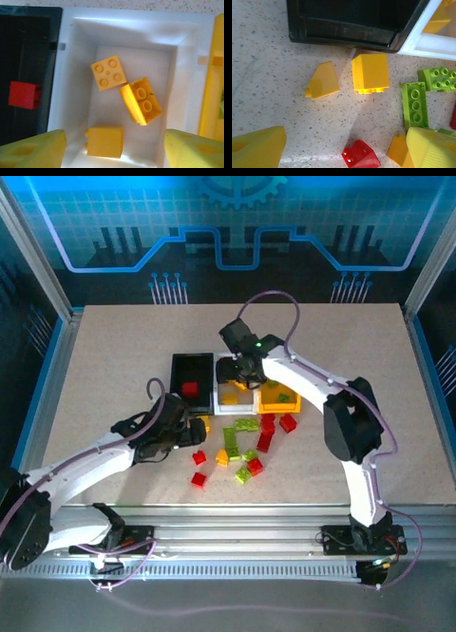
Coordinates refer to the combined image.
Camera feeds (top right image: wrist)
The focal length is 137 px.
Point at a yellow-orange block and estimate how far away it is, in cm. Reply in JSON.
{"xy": [370, 72], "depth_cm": 14.6}
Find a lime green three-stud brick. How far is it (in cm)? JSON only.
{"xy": [415, 105], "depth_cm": 18.7}
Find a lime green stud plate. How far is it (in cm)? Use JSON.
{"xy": [438, 77], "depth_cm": 18.6}
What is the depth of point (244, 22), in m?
0.144
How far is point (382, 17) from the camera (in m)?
0.173
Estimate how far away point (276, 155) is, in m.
0.083
